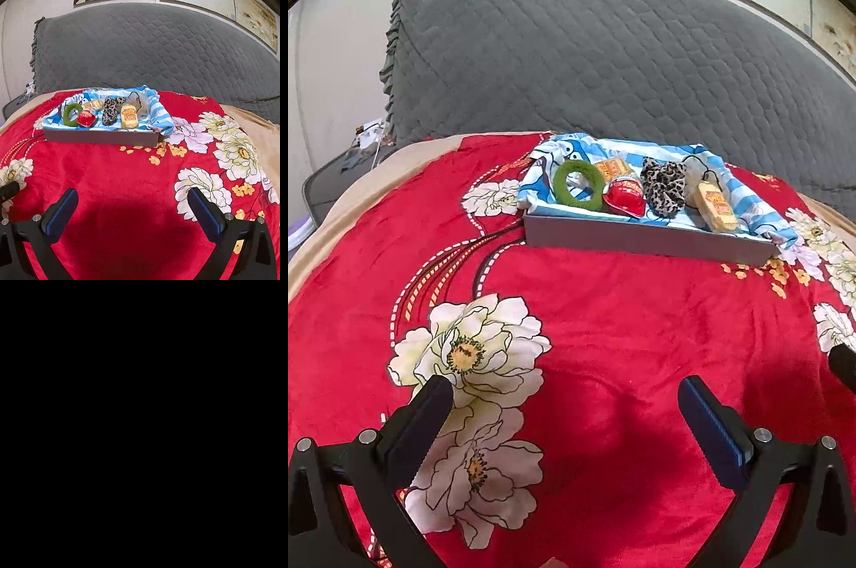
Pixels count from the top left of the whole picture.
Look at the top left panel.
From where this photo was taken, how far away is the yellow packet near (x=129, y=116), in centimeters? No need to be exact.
31
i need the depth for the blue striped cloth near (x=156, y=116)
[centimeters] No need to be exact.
32
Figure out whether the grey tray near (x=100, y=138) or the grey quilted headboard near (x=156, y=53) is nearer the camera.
grey tray
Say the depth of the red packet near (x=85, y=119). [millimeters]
323
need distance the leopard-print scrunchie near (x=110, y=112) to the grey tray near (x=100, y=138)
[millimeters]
83
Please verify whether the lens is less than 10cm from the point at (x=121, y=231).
No.
